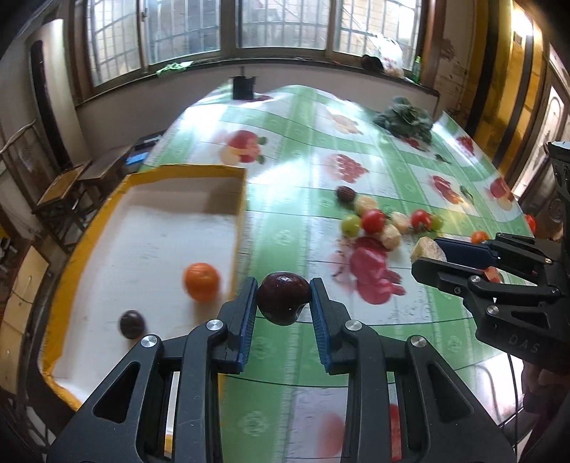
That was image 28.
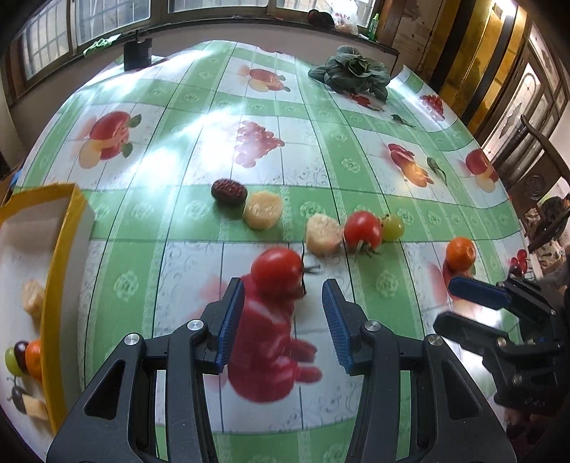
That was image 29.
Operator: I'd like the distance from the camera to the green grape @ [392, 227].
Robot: The camera is 6.7 in from the green grape @ [392, 227].
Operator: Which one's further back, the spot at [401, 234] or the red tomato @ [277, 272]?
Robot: The spot at [401, 234], by depth.
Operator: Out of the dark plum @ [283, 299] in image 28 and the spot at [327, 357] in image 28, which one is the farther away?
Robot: The dark plum @ [283, 299] in image 28, it's more distant.
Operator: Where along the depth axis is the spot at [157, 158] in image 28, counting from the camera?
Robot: That's 12.2 in.
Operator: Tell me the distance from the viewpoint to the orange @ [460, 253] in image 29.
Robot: The camera is 6.3 in from the orange @ [460, 253] in image 29.
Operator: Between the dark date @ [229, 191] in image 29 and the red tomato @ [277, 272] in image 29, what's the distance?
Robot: 3.0 in
